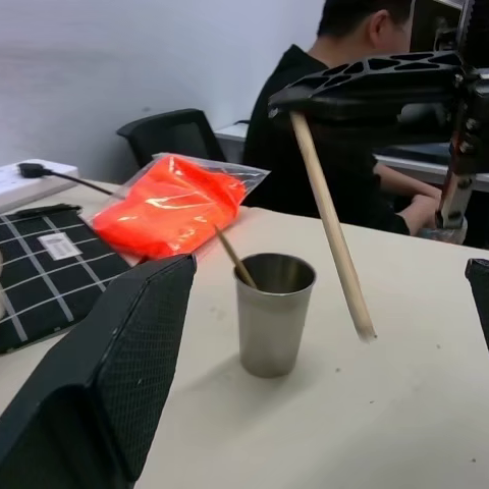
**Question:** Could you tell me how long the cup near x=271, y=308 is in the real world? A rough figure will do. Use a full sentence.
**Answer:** A ruler laid along the cup near x=271, y=308 would read about 0.10 m.

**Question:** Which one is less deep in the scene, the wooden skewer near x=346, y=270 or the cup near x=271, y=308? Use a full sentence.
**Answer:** Of the wooden skewer near x=346, y=270 and the cup near x=271, y=308, the lower depth value goes to the wooden skewer.

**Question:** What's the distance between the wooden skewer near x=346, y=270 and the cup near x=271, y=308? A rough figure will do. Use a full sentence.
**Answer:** The distance separating the wooden skewer near x=346, y=270 and the cup near x=271, y=308 is roughly 0.17 m.

